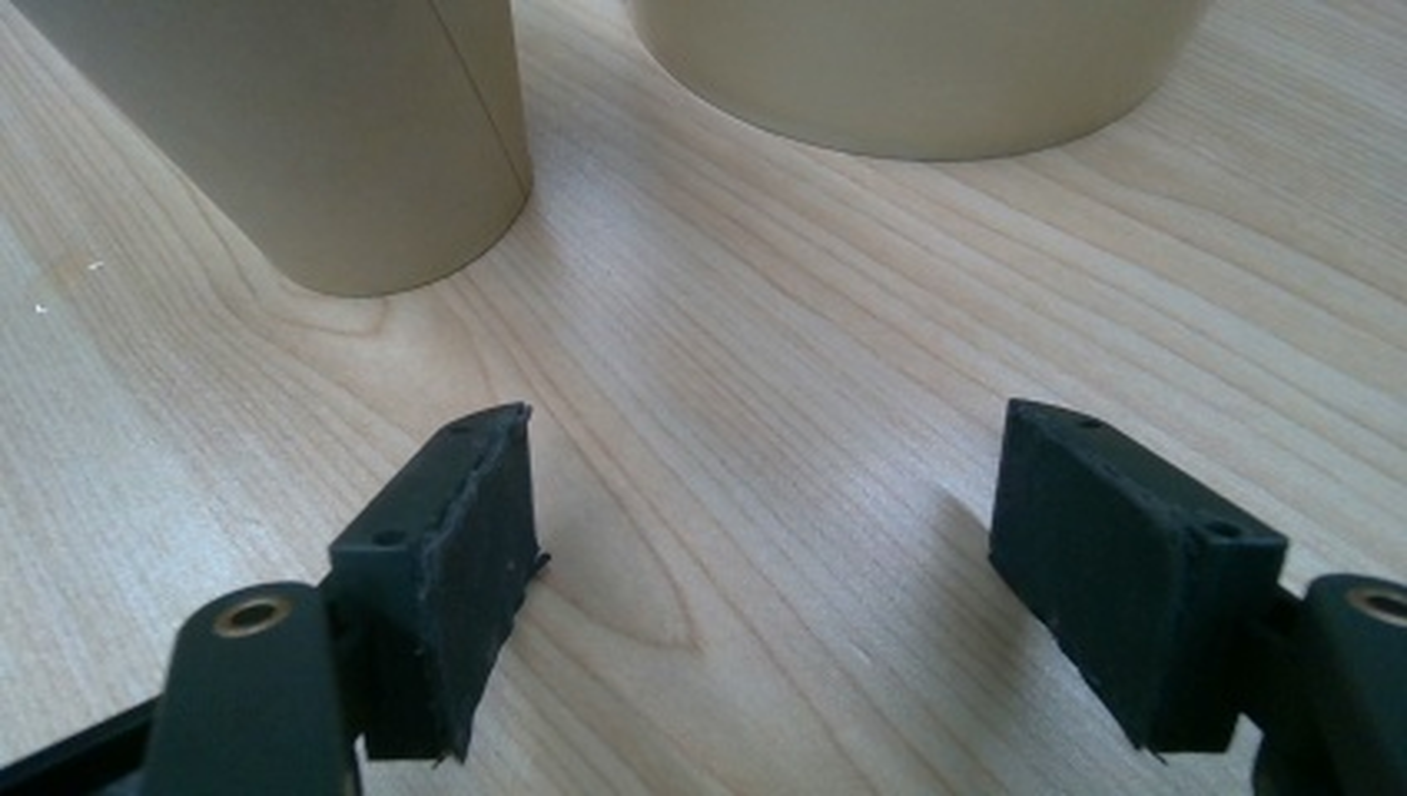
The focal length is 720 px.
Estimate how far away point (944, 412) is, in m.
0.12
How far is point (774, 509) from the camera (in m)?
0.11
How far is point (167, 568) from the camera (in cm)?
10.4
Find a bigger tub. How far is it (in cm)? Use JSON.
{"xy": [927, 64], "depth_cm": 12.7}
